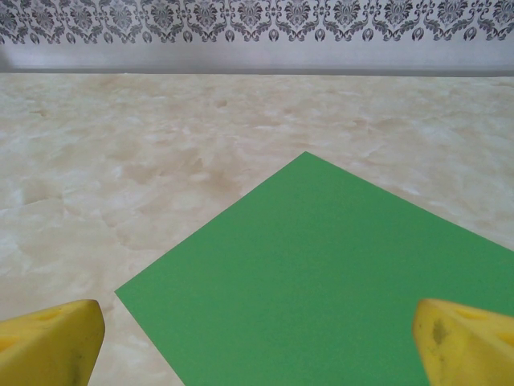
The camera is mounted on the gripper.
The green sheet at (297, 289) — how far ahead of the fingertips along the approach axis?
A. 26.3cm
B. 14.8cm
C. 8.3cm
C. 8.3cm
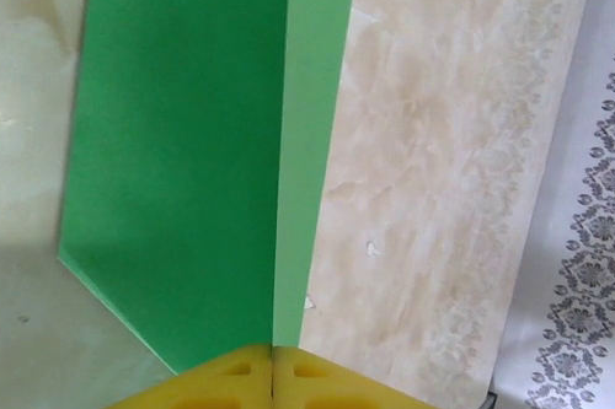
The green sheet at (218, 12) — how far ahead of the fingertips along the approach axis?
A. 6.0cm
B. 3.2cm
B. 3.2cm
